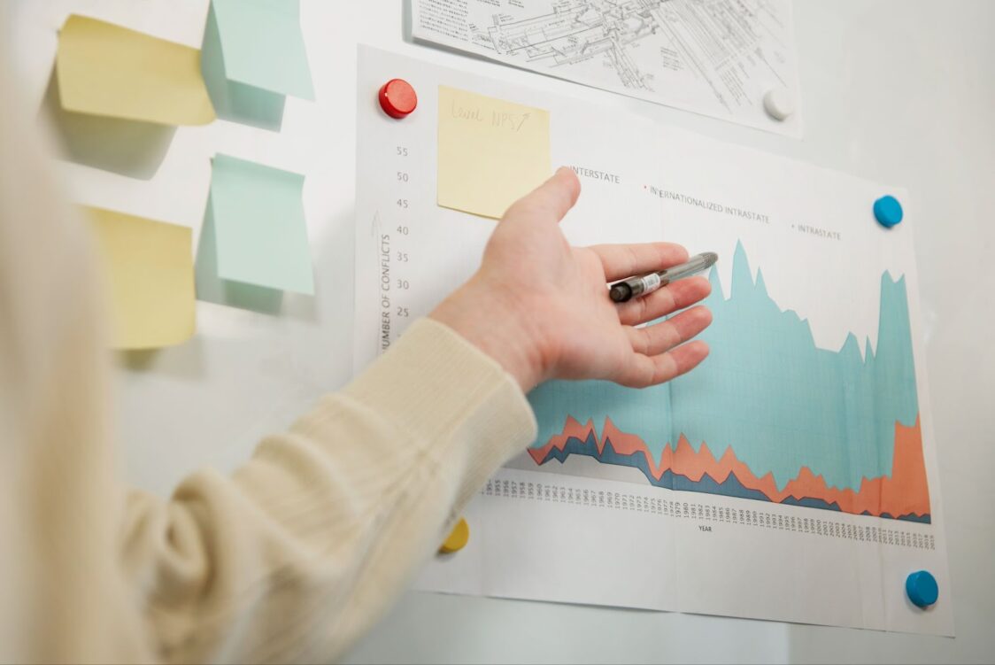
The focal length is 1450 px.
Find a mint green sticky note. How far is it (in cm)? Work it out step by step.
Location: (259, 225)
Edge pixels: (232, 158), (287, 289)
Size in pixels = √((287 − 232)² + (289 − 158)²) = 142 px
Physical size ≈ 8.6 cm
Distance from the camera = focal length × physical size ÷ size in pixels = 1450 × 8.6 ÷ 142 = 87.8 cm
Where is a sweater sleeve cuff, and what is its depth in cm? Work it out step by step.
Location: (449, 400)
Edge pixels: (383, 354), (522, 448)
Size in pixels = √((522 − 383)² + (448 − 354)²) = 168 px
Physical size ≈ 8.7 cm
Distance from the camera = focal length × physical size ÷ size in pixels = 1450 × 8.7 ÷ 168 = 75.1 cm
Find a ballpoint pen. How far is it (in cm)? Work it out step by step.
Location: (659, 278)
Edge pixels: (609, 296), (717, 257)
Size in pixels = √((717 − 609)² + (296 − 257)²) = 115 px
Physical size ≈ 7.4 cm
Distance from the camera = focal length × physical size ÷ size in pixels = 1450 × 7.4 ÷ 115 = 93.3 cm
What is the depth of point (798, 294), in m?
1.04
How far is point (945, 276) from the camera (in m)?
1.12
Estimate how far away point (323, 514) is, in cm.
68.5
